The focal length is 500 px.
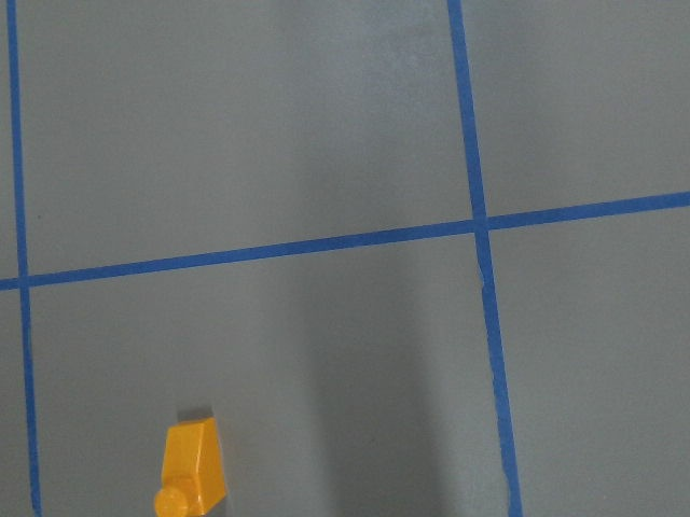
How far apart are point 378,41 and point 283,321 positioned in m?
0.235

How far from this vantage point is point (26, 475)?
0.441 meters

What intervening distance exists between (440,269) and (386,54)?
174mm

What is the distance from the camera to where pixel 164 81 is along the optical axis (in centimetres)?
42.9

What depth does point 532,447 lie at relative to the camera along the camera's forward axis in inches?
14.10

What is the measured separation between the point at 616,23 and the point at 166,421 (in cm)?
46.5

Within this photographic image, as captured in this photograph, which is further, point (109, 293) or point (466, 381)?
point (109, 293)

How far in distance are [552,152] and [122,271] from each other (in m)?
0.361

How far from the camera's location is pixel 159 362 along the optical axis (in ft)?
1.378

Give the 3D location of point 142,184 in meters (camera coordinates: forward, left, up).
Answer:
(0.430, 0.175, 0.062)

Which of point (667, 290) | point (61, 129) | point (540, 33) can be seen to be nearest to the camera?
point (667, 290)

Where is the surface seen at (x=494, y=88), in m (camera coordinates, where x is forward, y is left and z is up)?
(0.373, -0.111, 0.126)

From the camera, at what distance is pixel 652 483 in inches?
13.46

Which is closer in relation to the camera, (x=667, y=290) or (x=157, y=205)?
(x=667, y=290)

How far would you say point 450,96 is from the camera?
1.247 ft

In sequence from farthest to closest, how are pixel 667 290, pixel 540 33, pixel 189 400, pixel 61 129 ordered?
1. pixel 61 129
2. pixel 189 400
3. pixel 540 33
4. pixel 667 290

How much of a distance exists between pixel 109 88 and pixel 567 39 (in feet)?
1.245

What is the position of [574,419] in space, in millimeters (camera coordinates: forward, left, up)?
(353, -162, -116)

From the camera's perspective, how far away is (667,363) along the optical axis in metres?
0.343

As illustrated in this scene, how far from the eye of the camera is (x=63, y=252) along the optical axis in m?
0.443

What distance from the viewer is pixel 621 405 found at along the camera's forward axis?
348 millimetres

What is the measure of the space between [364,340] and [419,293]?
0.184 ft

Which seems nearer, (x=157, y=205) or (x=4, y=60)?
(x=157, y=205)
